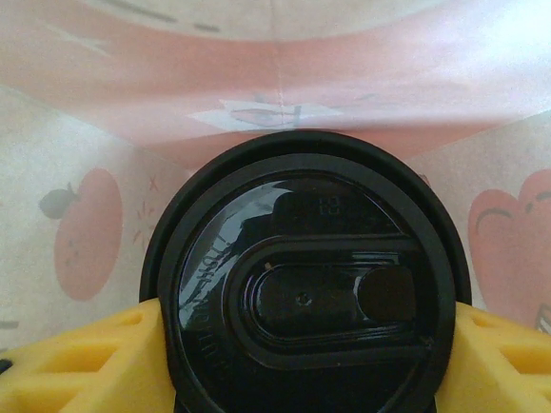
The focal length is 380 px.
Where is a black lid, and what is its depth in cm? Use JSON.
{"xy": [305, 267], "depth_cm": 8.7}
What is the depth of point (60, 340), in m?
0.07
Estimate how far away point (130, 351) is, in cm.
7.0
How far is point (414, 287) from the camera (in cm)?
8.5
